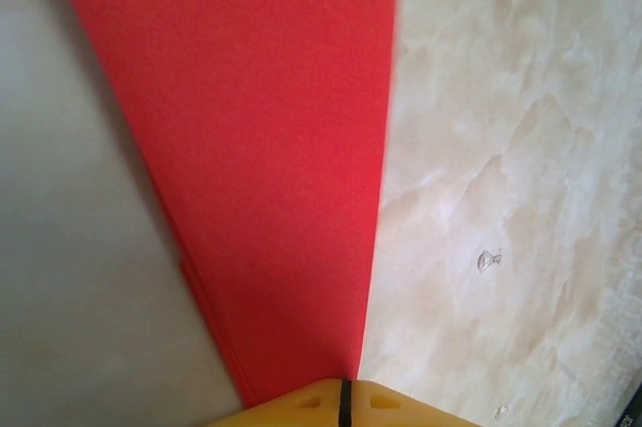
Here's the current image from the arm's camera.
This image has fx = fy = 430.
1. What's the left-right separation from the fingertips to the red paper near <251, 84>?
1.4 centimetres left
